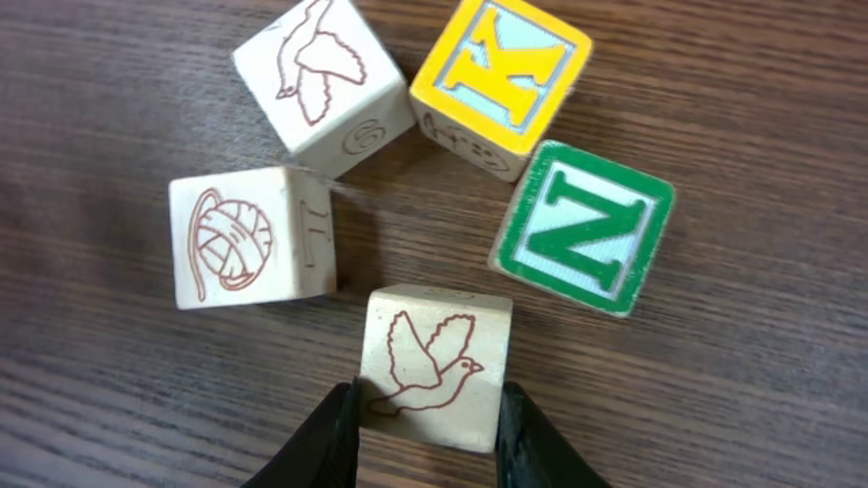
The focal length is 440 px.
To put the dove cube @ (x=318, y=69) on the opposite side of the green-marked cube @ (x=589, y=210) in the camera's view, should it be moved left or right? Right.
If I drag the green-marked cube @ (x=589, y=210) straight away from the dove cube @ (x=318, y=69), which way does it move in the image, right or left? Right.
